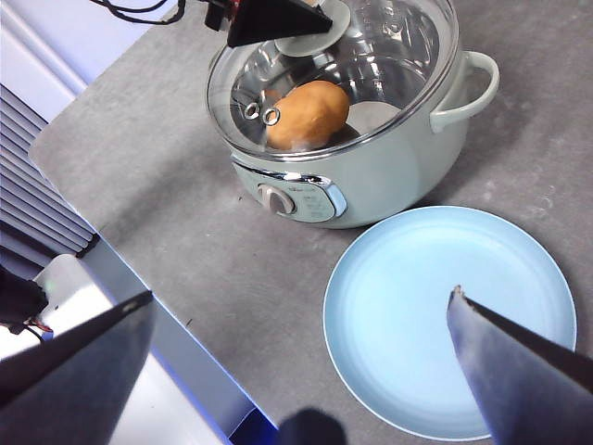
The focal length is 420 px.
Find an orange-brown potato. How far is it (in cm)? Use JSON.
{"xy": [313, 110], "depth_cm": 40.8}
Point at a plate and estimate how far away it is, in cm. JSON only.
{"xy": [392, 282], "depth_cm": 40.0}
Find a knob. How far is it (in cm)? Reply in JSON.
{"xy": [276, 201], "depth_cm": 38.9}
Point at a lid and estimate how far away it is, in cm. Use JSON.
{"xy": [394, 55], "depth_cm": 44.6}
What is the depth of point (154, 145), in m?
0.636
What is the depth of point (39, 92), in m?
1.305
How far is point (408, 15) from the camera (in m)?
0.410
